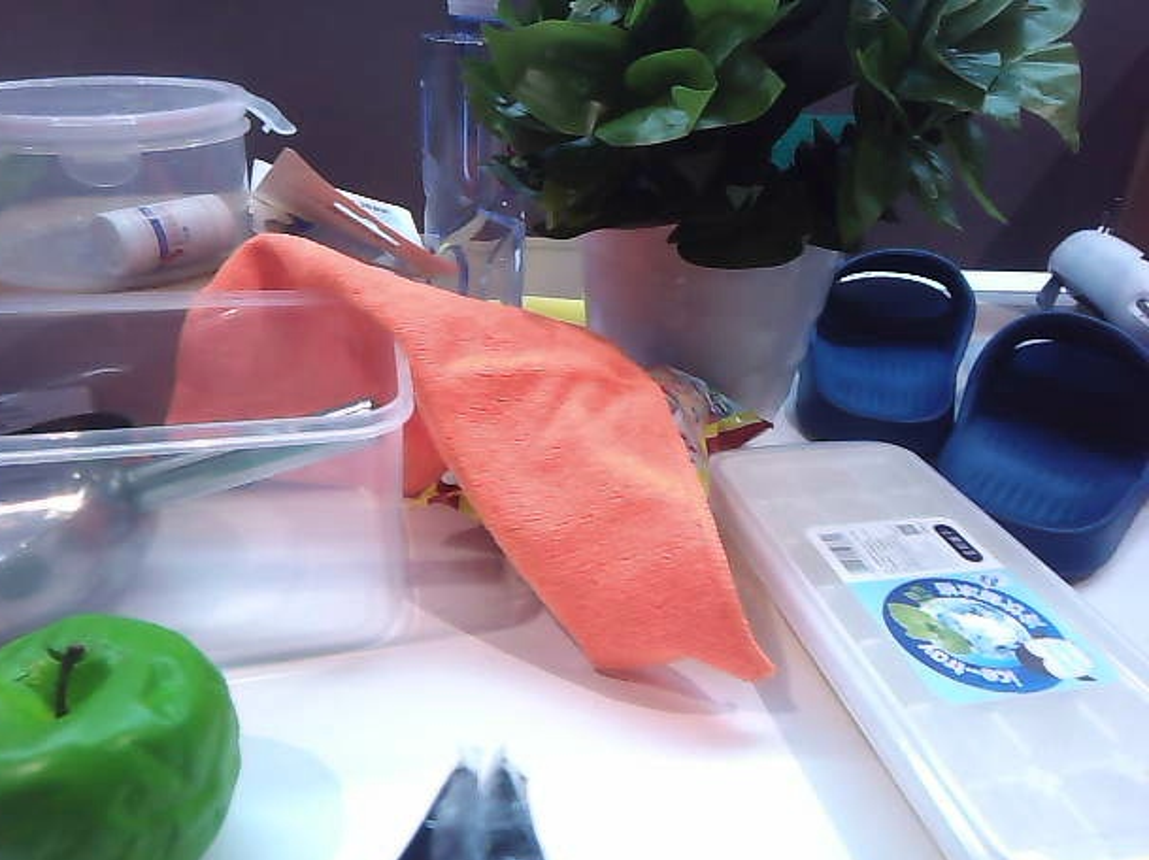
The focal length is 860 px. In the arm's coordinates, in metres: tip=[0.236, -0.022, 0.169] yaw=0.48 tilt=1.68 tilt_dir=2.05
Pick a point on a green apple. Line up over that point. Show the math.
Green apple: at (85, 757)
Spot straight below the gripper: below the picture
Error right in the picture ≈ -0.107 m
Error up in the picture ≈ 0.083 m
Picture right, in the arm's axes = (cos(yaw), sin(yaw)) = (cos(0.48), sin(0.48)) = (0.887, 0.462)
Picture up, in the arm's axes = (-sin(yaw), cos(yaw)) = (-0.462, 0.887)
Move = error right · picture right + error up · picture up = -0.107 · (0.887, 0.462) + 0.083 · (-0.462, 0.887) = (-0.133, 0.024) m
Goal = tip + move = (0.236, -0.022) + (-0.133, 0.024) = (0.103, 0.002) m
Distance to move = √((-0.133)² + 0.024²) = 0.135 m
Lined up to begin with (within 0.02 m)? 0.135 ≥ 0.02, so no
